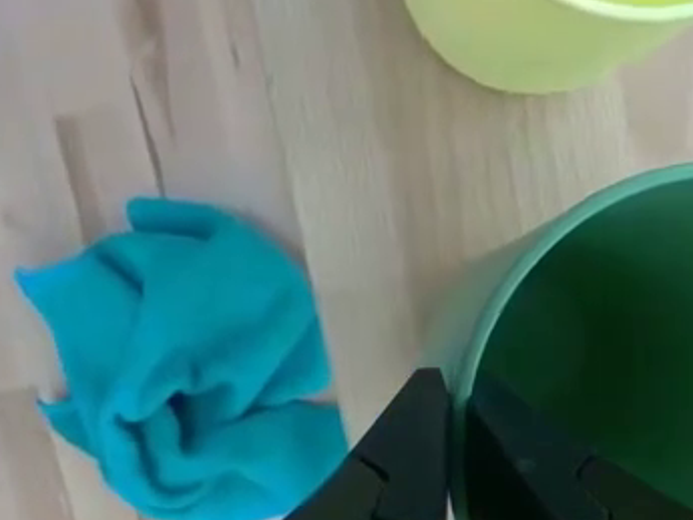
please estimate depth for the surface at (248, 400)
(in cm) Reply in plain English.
Roughly 32.7 cm from the viewpoint.

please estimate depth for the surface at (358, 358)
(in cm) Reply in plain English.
Roughly 21.7 cm from the viewpoint.

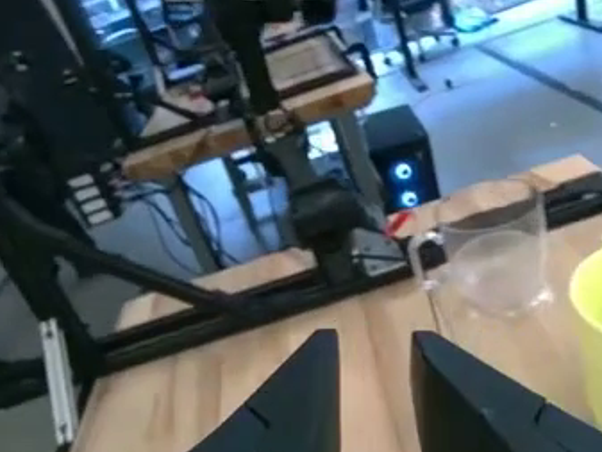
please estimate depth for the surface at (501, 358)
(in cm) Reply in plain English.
Roughly 37.6 cm from the viewpoint.

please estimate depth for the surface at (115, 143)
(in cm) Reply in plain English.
Roughly 191.5 cm from the viewpoint.

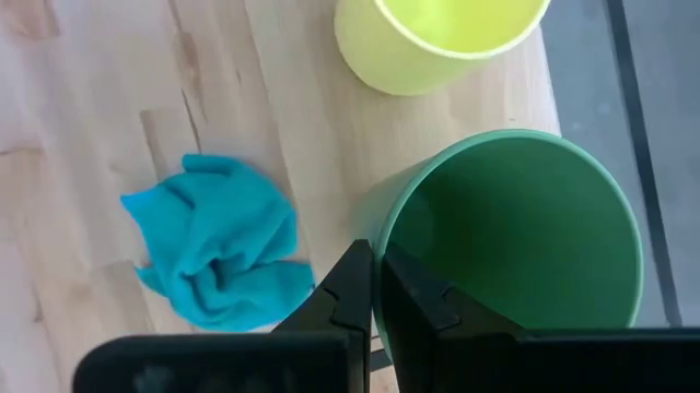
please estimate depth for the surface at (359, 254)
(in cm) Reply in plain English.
Roughly 9.3 cm from the viewpoint.

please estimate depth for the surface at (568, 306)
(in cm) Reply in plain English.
Roughly 12.4 cm from the viewpoint.

